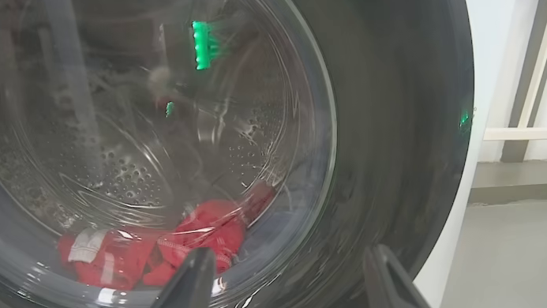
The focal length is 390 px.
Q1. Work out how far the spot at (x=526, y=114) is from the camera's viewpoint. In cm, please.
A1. 145.0 cm.

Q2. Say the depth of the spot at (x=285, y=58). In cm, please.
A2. 31.3 cm.

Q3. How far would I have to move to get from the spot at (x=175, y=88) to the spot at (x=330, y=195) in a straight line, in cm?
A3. 16.5 cm.

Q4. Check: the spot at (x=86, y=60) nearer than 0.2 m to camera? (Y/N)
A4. N.

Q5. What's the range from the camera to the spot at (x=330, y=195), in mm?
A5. 326 mm.

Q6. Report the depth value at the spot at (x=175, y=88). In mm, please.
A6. 347 mm.

